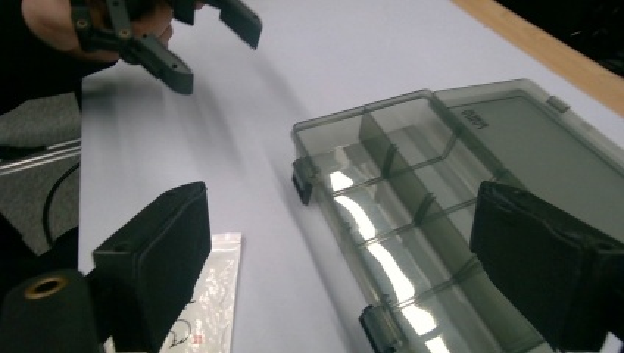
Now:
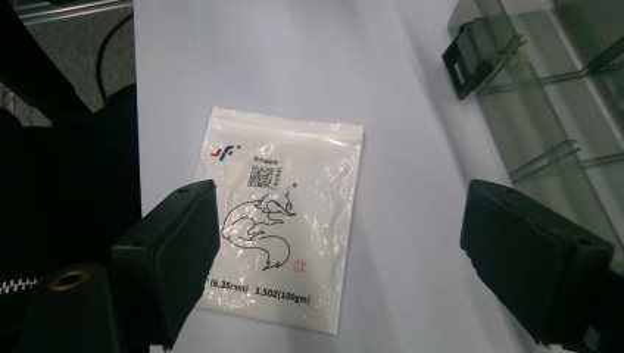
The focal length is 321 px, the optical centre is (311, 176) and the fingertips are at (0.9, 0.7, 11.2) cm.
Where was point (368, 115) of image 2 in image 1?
[245, 225]
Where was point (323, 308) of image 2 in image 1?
out of view
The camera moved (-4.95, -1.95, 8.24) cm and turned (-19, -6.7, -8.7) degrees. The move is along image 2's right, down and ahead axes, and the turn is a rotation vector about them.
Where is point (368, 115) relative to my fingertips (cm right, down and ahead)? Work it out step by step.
Match in image 1: (245, 225)
Lens distortion: small
Without the rotation = (245, 225) rotated by (19, 6.7, 8.7) degrees = (285, 110)
Shift in x = 285 - 368 = -83 px
Pixels from centre = 285 - 311 = -26 px
Depth = (focal length * move right - pixels from centre * move ahead) / shift = (321 * (-4.95) - (-26) * 8.24) / (-83) = (-1588.95 - (-214.24)) / (-83) = -1374.71 / (-83) = 16.6 cm
Right of the camera = (x - centre x) * depth / focal length = (368 - 311) * 16.6 / 321 = 2.9 cm
Down from the camera = (y - centre y) * depth / focal length = (115 - 176) * 16.6 / 321 = -3.2 cm
Offset = (right, down, depth) - fingertips = (2.9, -3.2, 16.6) - (0.9, 0.7, 11.2) = (2.0, -3.9, 5.4) cm
Would the fingertips close on that exact spot? no
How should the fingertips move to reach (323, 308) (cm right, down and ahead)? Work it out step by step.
Match in image 1: out of view, so can't triangulate
Depth by eye: about 13.7 cm
Right of the camera = (x - centre x) * depth / focal length = (323 - 311) * 13.7 / 321 = 0.5 cm
Down from the camera = (y - centre y) * depth / focal length = (308 - 176) * 13.7 / 321 = 5.6 cm
Offset = (right, down, depth) - fingertips = (0.5, 5.6, 13.7) - (0.9, 0.7, 11.2) = (-0.4, 4.9, 2.5) cm
Would the fingertips close on that exact spot? no
